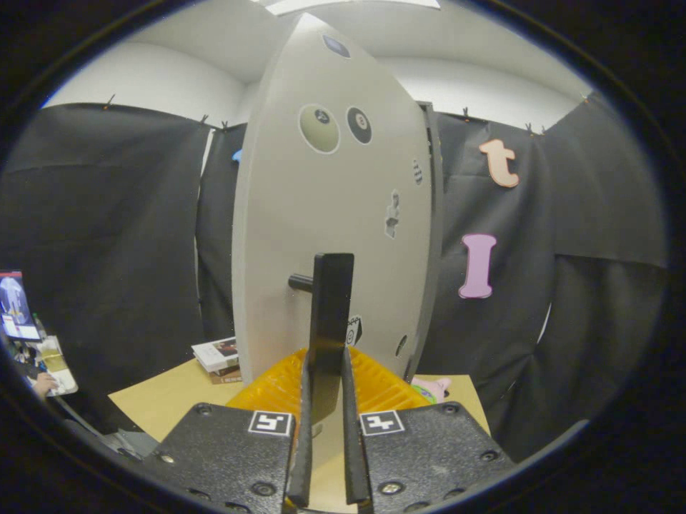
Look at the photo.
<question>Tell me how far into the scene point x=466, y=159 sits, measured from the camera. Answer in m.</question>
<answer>0.799 m.</answer>
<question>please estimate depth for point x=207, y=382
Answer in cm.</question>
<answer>60.5 cm.</answer>
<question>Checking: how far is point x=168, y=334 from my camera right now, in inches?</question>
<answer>32.9 in.</answer>
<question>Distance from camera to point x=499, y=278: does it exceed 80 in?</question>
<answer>No.</answer>
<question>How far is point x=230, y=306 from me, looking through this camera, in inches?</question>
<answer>39.8 in.</answer>
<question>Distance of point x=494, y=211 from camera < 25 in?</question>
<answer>No.</answer>
